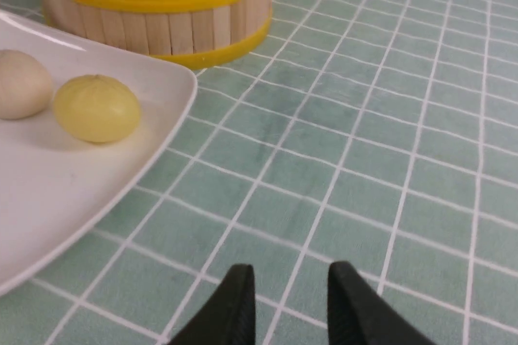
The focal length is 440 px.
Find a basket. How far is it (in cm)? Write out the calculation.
Location: (196, 33)
Edge pixels: (76, 34), (266, 34)
Size in pixels = 266 - 76 = 190 px
True size ~ 17.3 cm
Distance from the camera = focal length * true size / size in pixels = 440 * 17.3 / 190 = 40.1 cm
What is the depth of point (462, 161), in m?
0.336
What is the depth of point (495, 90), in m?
0.414
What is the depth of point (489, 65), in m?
0.447
